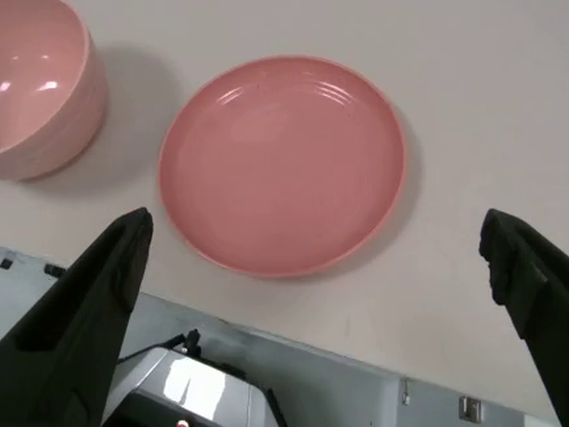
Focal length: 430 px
Hey, how wide's the pink plate at pixel column 281, row 171? Write numbers in words. -> seventeen centimetres
